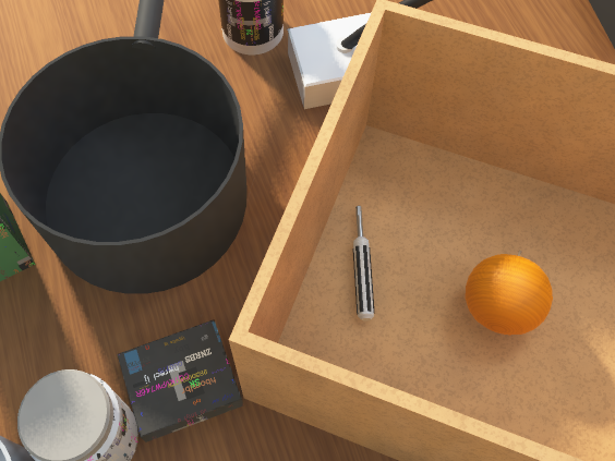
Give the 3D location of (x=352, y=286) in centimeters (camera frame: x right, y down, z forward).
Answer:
(4.0, 4.9, 66.8)

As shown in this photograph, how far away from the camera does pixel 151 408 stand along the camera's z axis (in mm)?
596

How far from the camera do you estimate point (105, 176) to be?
70.9cm

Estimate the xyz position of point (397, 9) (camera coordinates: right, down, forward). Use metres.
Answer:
(0.071, -0.174, 0.588)

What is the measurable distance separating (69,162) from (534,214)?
0.444 m

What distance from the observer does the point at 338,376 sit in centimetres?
46.5

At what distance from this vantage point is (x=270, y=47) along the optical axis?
0.776 metres

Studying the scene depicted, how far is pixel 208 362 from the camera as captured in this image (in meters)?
0.613

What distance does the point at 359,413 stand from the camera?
1.693 ft

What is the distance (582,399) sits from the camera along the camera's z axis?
2.069ft

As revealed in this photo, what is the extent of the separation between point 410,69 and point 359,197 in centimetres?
13.1

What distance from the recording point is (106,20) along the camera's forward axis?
0.794 metres

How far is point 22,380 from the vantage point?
0.629m

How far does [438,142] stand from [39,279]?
394mm

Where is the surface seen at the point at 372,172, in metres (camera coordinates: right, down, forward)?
(0.062, -0.055, 0.717)
